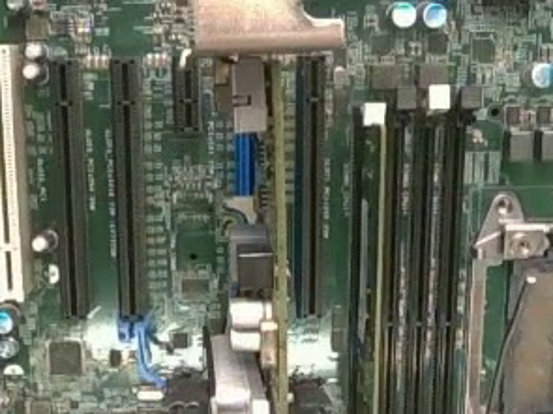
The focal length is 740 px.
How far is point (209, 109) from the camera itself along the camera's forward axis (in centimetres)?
24.8

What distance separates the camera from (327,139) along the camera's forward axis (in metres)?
0.254

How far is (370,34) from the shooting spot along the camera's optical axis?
24.8cm

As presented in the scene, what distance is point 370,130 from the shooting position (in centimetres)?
23.9

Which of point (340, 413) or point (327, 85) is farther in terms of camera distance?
point (340, 413)

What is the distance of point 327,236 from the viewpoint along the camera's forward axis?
26.0 centimetres

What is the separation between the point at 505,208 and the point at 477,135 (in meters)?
0.028

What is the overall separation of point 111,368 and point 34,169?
0.077 metres

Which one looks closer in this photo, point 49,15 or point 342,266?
point 49,15

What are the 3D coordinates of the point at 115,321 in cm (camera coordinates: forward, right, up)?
(26.0, -5.8, -4.1)

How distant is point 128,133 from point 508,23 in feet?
0.429

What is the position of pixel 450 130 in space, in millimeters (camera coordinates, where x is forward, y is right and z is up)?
(251, 57, 26)

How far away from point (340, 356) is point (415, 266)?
0.137 feet

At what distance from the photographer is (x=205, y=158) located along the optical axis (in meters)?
0.251

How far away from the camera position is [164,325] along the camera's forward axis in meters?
0.262

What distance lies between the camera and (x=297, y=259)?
0.259 meters

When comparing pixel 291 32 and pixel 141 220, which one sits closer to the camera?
pixel 291 32
